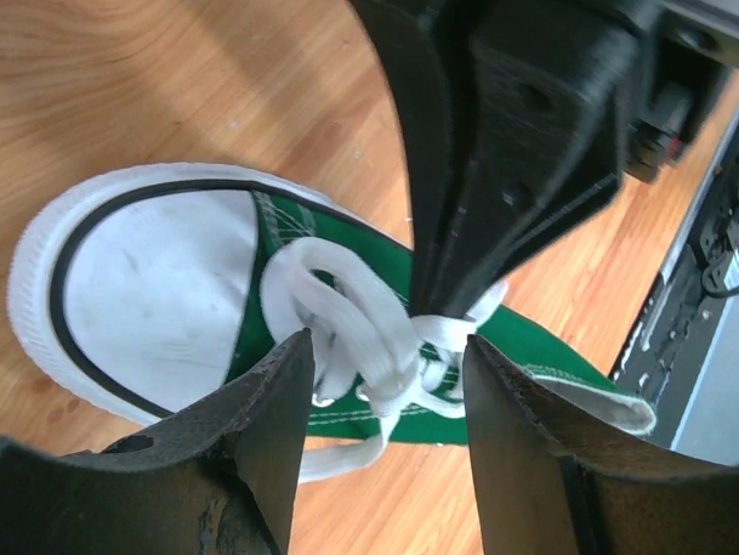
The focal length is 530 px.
Question: Guess how far the surface at 452,97 is from the lens.
Answer: The distance between the lens and the surface at 452,97 is 10.6 cm.

Question: Guess how far the surface at 390,334 is from the lens.
Answer: The distance between the lens and the surface at 390,334 is 14.9 cm.

Question: Guess how far the surface at 651,196 is from the lens.
Answer: The distance between the lens and the surface at 651,196 is 39.2 cm.

Question: Guess how far the surface at 418,507 is from the lens.
Answer: The distance between the lens and the surface at 418,507 is 26.7 cm.

Question: Guess how far the surface at 634,52 is from the lens.
Answer: The distance between the lens and the surface at 634,52 is 7.6 cm.

Question: Guess how far the surface at 432,69 is from the lens.
Answer: The distance between the lens and the surface at 432,69 is 10.0 cm.

Question: Camera-to-surface at 329,192 range?
Answer: The distance between the lens and the surface at 329,192 is 22.5 cm.

Question: How far from the surface at 634,52 is the surface at 432,69?
Answer: The 3D distance between the surface at 432,69 and the surface at 634,52 comes to 3.7 cm.

